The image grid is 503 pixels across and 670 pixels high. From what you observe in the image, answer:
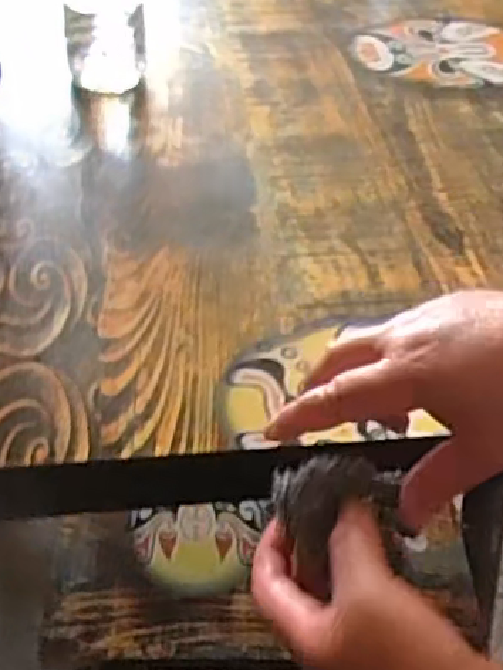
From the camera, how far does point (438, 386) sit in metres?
0.347

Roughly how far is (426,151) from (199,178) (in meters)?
0.170

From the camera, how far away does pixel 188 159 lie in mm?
586

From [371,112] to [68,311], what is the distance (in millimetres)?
301

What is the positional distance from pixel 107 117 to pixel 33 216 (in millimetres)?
124

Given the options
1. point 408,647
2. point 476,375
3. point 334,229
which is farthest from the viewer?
point 334,229

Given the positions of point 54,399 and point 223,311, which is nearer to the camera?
point 54,399

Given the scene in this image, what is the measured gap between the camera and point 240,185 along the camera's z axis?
0.571 metres

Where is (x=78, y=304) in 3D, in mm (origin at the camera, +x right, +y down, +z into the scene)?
(-99, -18, 480)

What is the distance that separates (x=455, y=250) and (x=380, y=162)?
0.100 meters

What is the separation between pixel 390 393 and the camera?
13.82 inches

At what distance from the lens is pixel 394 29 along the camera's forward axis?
0.743m

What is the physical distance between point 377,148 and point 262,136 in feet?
0.274

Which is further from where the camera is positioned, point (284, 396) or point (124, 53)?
point (124, 53)

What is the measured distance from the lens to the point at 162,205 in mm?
548

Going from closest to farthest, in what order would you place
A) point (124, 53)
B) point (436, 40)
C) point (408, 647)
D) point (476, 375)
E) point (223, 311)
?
point (408, 647), point (476, 375), point (223, 311), point (124, 53), point (436, 40)

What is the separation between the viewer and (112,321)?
18.68 inches

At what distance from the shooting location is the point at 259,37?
719 millimetres

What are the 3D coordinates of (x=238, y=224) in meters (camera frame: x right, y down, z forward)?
(-0.009, -0.071, 0.542)

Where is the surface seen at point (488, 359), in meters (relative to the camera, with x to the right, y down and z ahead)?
(0.094, 0.010, 0.341)

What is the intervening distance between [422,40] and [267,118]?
195mm

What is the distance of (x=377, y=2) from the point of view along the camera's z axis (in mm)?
779

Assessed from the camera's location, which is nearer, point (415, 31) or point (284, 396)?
point (284, 396)
